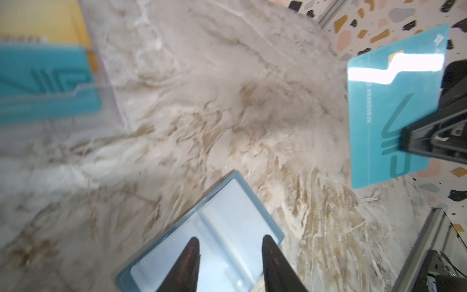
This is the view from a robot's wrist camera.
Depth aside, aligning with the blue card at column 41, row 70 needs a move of 14.8cm left and 8.3cm up.
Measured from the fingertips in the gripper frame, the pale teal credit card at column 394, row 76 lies 9.8cm right, 8.1cm up and 4.4cm forward.
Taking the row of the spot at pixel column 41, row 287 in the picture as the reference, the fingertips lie above it.
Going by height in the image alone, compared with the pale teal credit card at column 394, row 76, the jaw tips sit lower.
